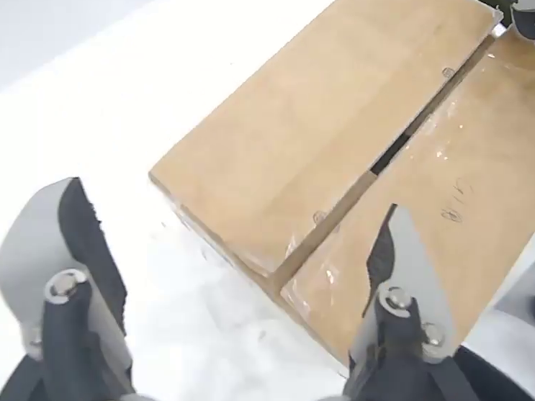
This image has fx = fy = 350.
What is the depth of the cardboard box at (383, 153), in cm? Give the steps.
Real size ≈ 24.0 cm
Edge pixels: (275, 55), (509, 267)
Size in pixels = sqrt((509 - 275)^2 + (267 - 55)^2) = 316 px
Depth = focal length * real size / size in pixels = 350 * 24.0 / 316 = 26.6 cm
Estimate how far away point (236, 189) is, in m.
0.249
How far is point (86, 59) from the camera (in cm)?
46.5
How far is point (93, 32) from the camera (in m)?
1.203
